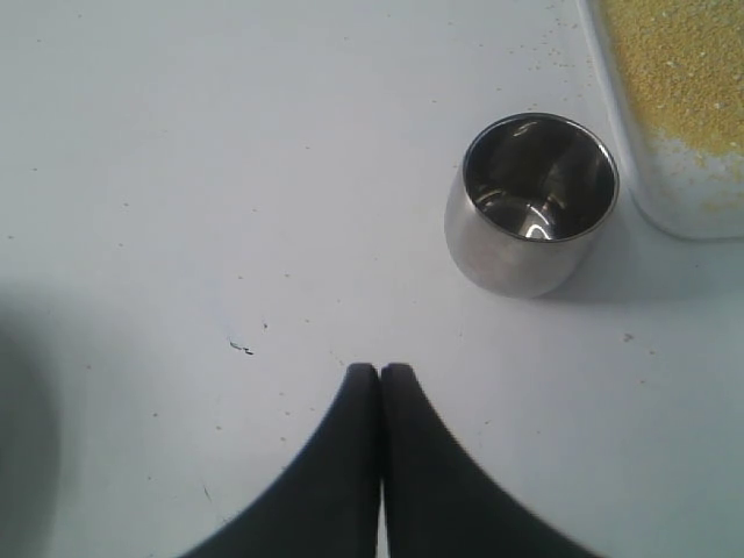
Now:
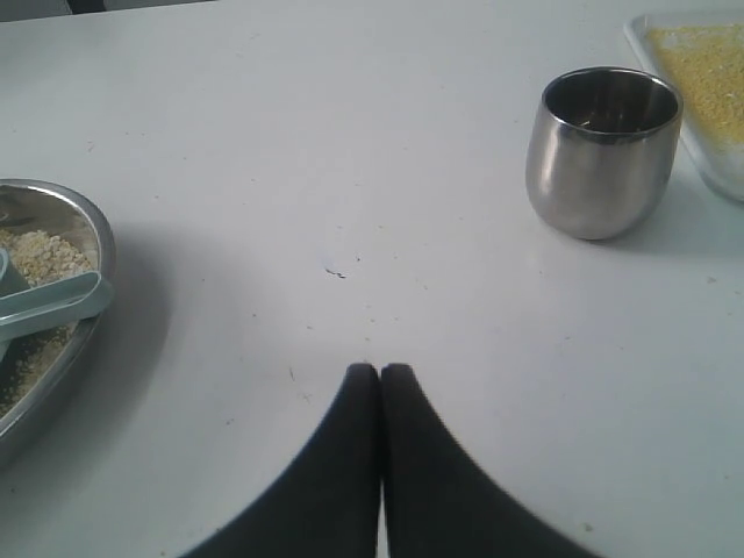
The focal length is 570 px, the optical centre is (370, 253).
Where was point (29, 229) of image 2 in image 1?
out of view
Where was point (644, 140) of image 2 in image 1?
[577, 239]
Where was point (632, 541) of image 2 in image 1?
out of view
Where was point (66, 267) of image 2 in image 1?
out of view
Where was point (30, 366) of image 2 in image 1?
out of view
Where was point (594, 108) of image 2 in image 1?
[523, 149]
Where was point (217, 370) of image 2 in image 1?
[123, 495]
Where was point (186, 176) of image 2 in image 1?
[44, 198]
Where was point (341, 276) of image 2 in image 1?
[248, 351]
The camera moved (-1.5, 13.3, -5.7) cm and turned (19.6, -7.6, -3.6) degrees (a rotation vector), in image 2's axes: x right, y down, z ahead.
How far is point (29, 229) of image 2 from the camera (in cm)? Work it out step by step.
In image 1: out of view, so can't triangulate
Depth ≈ 35.6 cm
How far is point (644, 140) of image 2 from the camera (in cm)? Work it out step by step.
In image 1: (577, 239)
Lens distortion: small
Corrected for the turn = (577, 239) rotated by (-19.6, 7.6, 3.6) degrees = (677, 464)
Disparity in y = 464 − 140 = 324 px
Pixels from centre = 464 − 253 = 211 px
Depth = (focal length × move down − pixels from centre × move ahead) ÷ disparity = (570 × 13.3 − 211 × (-5.7)) ÷ 324 = (7581 − (-1202.7)) ÷ 324 = 8783.7 ÷ 324 = 27.1 cm
